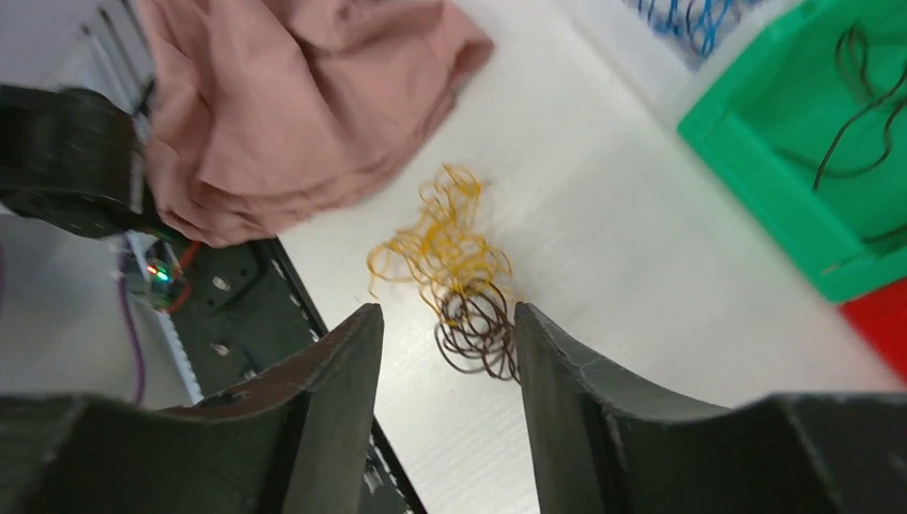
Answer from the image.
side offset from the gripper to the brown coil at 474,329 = right by 0.7 inches
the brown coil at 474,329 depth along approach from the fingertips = 3.0 inches
